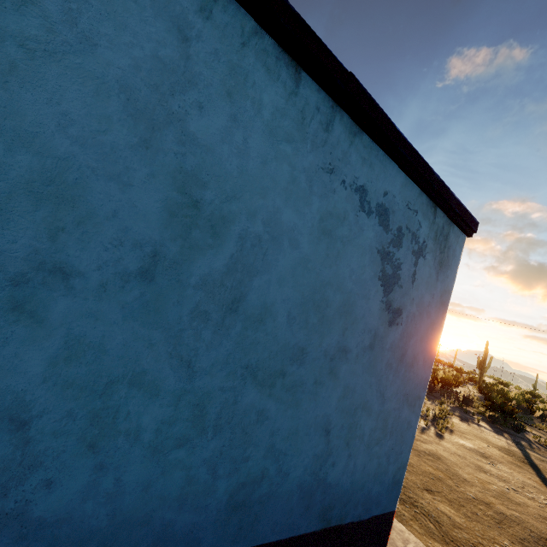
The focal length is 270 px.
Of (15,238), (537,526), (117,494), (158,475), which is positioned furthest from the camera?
(537,526)

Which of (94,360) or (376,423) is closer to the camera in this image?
(94,360)

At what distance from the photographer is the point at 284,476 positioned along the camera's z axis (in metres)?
2.56

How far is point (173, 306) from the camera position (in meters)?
1.88

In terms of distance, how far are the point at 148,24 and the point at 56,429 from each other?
247cm

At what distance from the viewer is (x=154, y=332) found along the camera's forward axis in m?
1.83

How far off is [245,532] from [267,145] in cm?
327

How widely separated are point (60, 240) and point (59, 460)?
1.28 meters

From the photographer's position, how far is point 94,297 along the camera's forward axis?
5.34 feet

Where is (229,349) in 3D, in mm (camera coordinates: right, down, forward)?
(-345, 592, 2141)

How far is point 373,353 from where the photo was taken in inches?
124

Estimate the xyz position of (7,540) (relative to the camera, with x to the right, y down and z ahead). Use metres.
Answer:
(-1.46, 1.47, 1.50)

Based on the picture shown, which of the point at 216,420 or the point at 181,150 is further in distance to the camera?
the point at 216,420

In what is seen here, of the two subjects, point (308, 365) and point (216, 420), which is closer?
point (216, 420)

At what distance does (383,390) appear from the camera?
3312mm

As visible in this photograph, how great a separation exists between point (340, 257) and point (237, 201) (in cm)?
121

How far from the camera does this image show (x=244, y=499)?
7.66 feet

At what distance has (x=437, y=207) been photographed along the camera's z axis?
11.9 ft

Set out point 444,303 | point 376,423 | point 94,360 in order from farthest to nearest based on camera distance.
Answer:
point 444,303 > point 376,423 > point 94,360

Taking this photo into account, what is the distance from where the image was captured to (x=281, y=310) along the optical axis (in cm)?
238

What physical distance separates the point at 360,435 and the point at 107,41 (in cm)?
405

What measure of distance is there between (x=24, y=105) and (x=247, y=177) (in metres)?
1.29

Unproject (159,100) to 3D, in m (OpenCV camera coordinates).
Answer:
(-0.72, -1.09, 1.73)
